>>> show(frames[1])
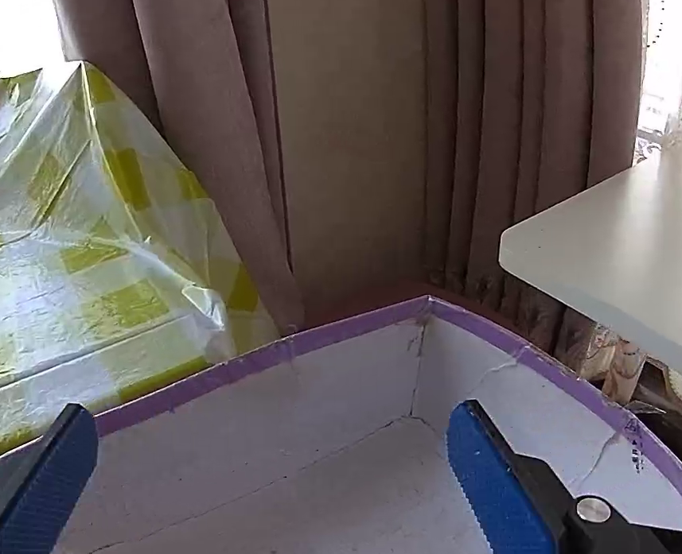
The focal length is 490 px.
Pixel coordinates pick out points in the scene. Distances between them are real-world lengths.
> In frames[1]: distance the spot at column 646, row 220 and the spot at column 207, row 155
Around 17.7 in, point to point.
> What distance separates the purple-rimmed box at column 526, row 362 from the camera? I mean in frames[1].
About 11.1 in from the camera.
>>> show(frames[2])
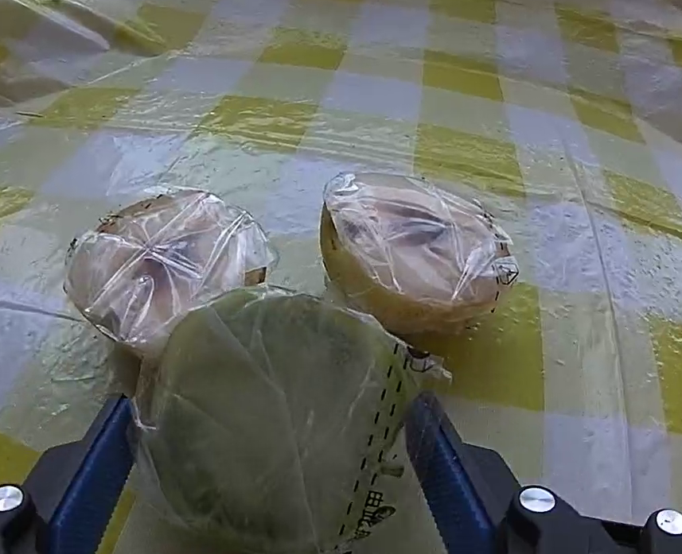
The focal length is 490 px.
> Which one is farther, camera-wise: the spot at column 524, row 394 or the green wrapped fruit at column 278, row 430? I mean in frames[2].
The farther one is the spot at column 524, row 394.
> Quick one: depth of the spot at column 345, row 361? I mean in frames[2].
Somewhere near 4.1 in.
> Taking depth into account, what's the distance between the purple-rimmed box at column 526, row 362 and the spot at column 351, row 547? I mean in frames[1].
Best guess: 6.4 in.
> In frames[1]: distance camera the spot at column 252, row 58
I'd estimate 22.9 in.
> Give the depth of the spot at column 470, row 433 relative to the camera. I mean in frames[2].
Somewhere near 5.5 in.
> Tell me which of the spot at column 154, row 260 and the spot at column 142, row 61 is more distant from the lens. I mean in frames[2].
The spot at column 142, row 61 is the more distant one.
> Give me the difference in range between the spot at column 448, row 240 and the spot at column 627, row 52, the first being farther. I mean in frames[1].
About 14.3 in.
